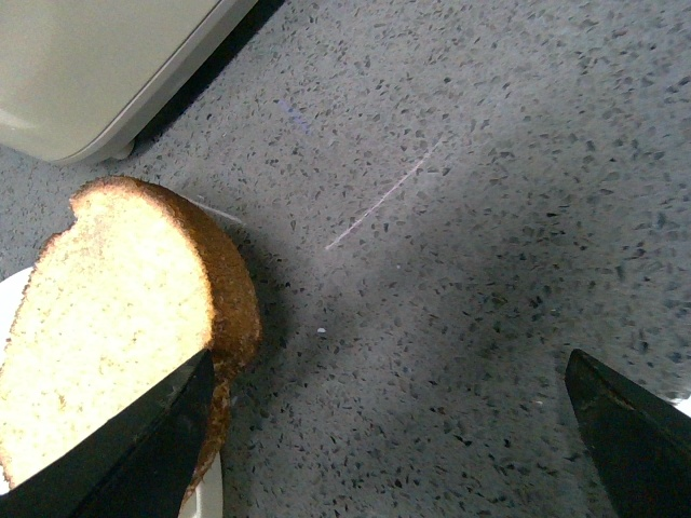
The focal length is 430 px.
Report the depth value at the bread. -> about 12.9 centimeters
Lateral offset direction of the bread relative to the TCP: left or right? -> left
